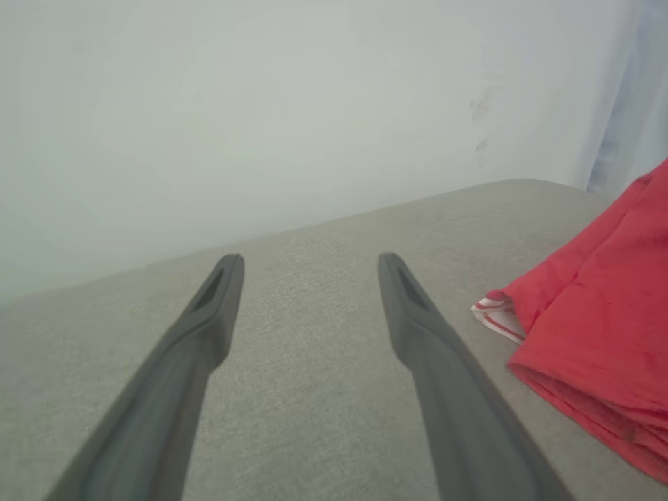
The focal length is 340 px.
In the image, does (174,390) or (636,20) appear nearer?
(174,390)

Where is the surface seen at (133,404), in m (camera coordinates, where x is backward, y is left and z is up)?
(-0.061, 0.036, -0.028)

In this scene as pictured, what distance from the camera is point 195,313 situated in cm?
8.1

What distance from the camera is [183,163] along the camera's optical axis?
0.524 m

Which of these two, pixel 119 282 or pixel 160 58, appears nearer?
pixel 119 282

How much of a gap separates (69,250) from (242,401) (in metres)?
0.448

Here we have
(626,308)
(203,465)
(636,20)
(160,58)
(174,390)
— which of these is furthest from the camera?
(636,20)

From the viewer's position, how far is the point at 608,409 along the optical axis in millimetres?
216

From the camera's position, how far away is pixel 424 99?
0.677m

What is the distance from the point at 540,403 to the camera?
0.229 m

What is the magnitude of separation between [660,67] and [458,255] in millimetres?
936

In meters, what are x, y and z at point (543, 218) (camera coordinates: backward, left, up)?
(-0.468, -0.285, 0.044)

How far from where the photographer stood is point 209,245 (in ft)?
1.965

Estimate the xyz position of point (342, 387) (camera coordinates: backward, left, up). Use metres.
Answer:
(-0.239, -0.006, -0.095)

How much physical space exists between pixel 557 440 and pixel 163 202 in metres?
0.557

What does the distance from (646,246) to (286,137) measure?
49.4cm

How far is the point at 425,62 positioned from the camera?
2.103 feet

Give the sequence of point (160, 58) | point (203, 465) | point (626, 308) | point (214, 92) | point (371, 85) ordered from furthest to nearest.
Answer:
point (371, 85) → point (214, 92) → point (160, 58) → point (626, 308) → point (203, 465)

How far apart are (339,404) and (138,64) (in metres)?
0.498

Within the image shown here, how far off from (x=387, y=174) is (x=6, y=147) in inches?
24.43

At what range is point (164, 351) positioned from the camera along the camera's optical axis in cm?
7.1

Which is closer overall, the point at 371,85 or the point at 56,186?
the point at 56,186

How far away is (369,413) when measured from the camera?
0.223m
